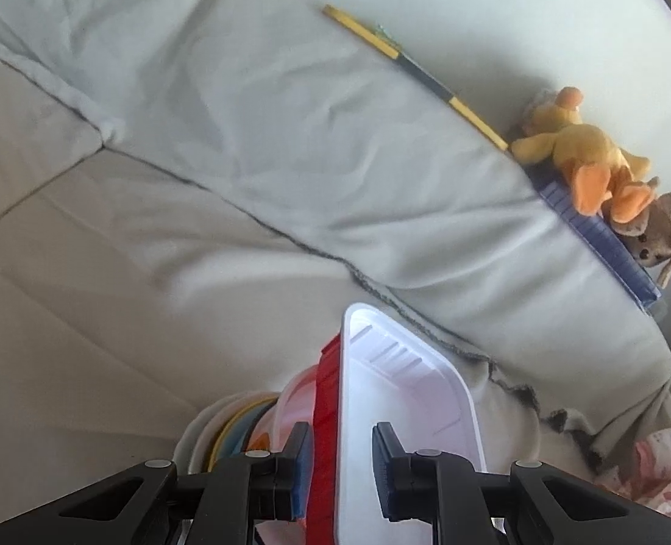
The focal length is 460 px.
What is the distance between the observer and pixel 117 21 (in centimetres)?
51.7

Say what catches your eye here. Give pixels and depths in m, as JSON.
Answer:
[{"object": "white rectangular tray", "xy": [401, 401], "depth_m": 0.286}]

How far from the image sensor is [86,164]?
500mm

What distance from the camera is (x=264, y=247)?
1.814 ft

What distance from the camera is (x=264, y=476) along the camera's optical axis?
95mm

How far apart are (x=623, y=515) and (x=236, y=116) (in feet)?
2.002

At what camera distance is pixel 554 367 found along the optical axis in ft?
2.471

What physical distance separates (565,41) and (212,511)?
3.051ft

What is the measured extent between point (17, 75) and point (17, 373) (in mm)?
489

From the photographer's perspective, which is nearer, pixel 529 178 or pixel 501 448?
pixel 501 448

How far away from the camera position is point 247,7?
524 millimetres

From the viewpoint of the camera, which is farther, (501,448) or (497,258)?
(497,258)

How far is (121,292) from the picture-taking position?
0.375 m

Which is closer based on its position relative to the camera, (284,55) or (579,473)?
(284,55)

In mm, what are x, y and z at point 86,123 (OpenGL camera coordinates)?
(-340, 213, -538)

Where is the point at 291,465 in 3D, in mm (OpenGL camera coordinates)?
(-10, -45, -100)

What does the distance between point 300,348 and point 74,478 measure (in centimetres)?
26.8

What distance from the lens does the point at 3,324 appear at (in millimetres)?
283
